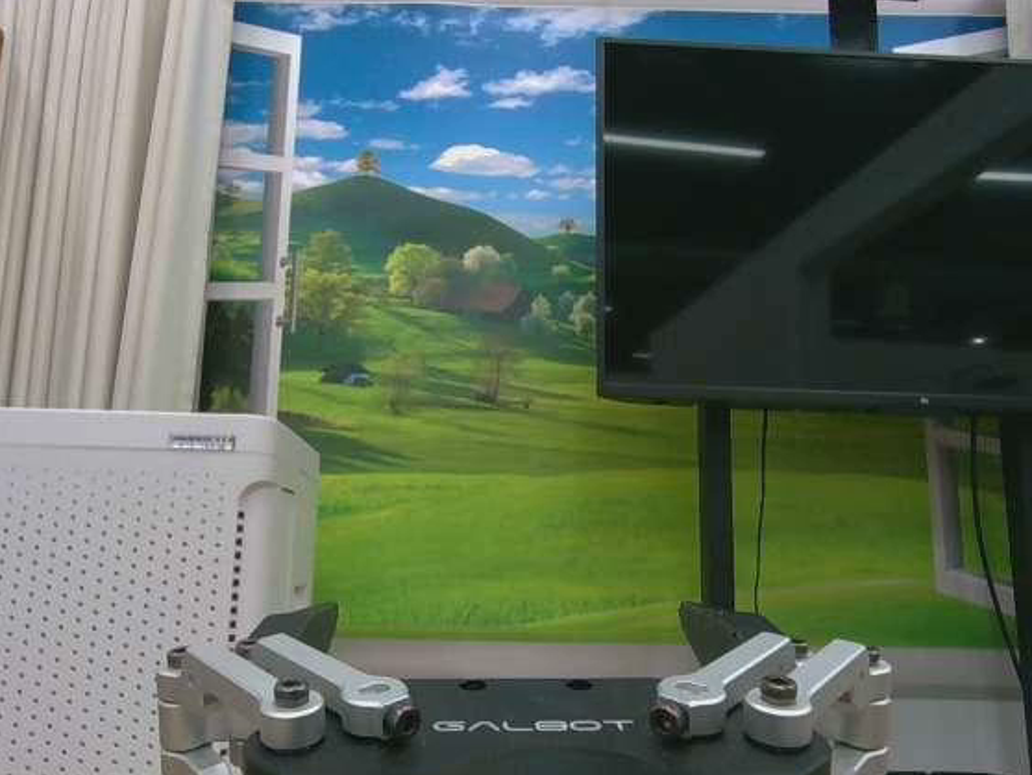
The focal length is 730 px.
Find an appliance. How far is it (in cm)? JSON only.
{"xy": [829, 226], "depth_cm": 107.7}
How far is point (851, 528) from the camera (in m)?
1.267
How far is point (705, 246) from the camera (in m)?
1.065
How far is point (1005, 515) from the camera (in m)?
1.267
